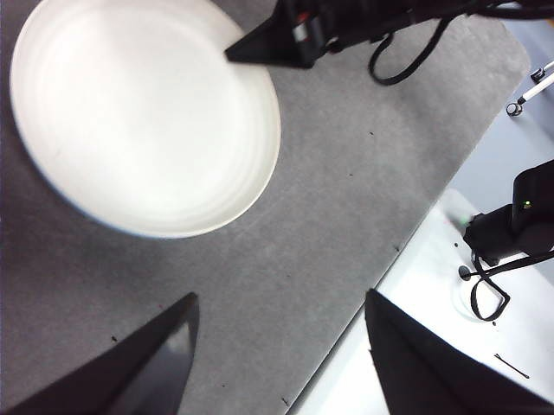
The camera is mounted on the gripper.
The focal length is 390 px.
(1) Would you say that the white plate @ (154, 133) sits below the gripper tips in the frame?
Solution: no
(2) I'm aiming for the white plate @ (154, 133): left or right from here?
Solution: left
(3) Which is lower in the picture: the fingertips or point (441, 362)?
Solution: point (441, 362)
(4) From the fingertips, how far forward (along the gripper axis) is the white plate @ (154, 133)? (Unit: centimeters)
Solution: 22.4
